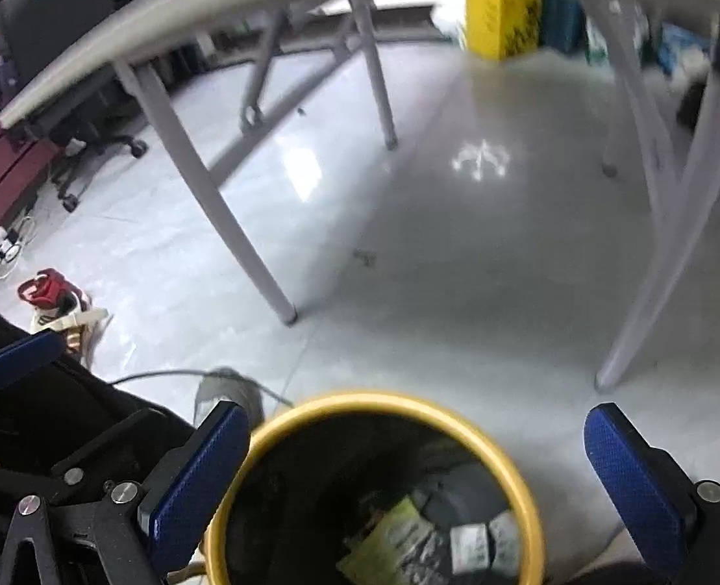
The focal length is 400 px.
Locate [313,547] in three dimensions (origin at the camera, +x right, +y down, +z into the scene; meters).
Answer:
(-0.064, 0.294, 0.396)

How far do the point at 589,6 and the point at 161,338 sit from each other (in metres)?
0.821

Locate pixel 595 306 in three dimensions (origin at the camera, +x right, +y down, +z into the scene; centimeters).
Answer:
(34.8, 2.2, 52.2)

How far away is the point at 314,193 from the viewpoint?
85.6 centimetres

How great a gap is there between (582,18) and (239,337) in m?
1.342

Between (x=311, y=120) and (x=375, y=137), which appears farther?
(x=311, y=120)

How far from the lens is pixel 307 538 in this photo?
395 millimetres

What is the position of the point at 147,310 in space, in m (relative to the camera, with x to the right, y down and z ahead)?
(-0.467, 0.038, 0.785)

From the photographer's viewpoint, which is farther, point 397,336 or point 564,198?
point 564,198

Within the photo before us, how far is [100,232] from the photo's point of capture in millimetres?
1090

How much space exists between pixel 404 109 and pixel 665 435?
969 mm

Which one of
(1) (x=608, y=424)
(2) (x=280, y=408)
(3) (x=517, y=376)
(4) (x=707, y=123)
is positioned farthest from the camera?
(2) (x=280, y=408)

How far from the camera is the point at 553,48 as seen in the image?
42.42 inches

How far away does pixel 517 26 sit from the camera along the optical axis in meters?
1.001

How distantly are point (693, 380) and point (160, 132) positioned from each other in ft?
2.419

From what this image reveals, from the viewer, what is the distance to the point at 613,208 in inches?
24.47

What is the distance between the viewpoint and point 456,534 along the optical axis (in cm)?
38.0

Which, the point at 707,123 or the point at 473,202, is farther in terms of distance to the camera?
the point at 473,202

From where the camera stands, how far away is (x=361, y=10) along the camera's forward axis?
2.054 feet

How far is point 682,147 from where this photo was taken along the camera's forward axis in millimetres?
676

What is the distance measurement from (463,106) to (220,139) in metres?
0.778

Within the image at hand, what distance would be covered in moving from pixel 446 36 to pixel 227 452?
1.620 meters

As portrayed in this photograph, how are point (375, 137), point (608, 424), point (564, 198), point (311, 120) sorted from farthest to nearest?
point (311, 120), point (375, 137), point (564, 198), point (608, 424)
